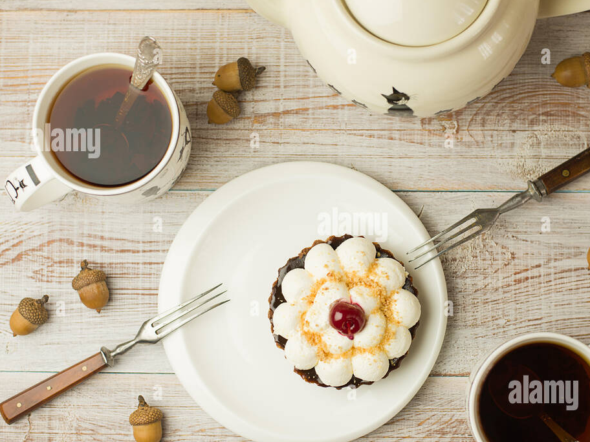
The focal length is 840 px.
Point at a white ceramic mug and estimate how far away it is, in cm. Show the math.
Location: (63, 183)
Edges: (5, 181), (187, 122)
Size in the image = √((187 − 5)² + (181 − 122)²) = 191 px
Physical size ≈ 11.4 cm
Distance from the camera = focal length × physical size / size in the image = 840 × 11.4 / 191 = 50.1 cm
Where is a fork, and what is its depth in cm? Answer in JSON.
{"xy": [528, 194], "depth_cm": 55.4}
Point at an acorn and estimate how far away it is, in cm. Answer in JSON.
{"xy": [579, 71], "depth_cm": 55.3}
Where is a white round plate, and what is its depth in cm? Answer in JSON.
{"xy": [250, 273], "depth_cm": 55.3}
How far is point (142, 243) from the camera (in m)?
0.563
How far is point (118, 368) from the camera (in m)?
0.558
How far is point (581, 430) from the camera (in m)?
0.507
